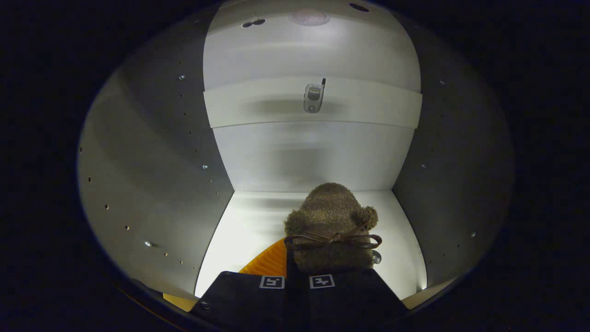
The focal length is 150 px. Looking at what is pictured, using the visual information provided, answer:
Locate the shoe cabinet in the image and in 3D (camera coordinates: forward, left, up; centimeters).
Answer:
(313,152), at (21.9, -2.1, 3.3)

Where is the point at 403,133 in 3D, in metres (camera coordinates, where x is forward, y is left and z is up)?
(0.188, -0.163, 0.070)

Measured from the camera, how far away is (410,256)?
0.14 metres

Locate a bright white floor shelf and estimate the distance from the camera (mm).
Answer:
[239, 230], 209 mm

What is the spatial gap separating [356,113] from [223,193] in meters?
0.26

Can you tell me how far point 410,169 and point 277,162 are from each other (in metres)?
0.23

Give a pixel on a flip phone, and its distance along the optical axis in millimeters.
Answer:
(314, 97), 166 millimeters

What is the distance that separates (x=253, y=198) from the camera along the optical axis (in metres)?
0.27

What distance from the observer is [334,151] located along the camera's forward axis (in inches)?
8.58

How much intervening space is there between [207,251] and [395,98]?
375 mm

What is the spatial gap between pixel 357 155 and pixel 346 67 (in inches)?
5.86

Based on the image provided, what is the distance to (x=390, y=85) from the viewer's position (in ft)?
0.47

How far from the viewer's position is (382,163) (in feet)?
0.75

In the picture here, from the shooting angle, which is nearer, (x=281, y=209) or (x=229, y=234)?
(x=229, y=234)

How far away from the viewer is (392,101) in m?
0.16

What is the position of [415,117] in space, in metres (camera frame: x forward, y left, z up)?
(0.167, -0.181, 0.097)

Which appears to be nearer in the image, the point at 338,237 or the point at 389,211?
the point at 338,237

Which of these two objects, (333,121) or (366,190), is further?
(366,190)

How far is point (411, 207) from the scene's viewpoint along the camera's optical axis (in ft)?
0.65

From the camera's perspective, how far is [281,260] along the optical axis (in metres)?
0.10

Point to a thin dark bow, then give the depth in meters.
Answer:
(333,240), 0.101 meters
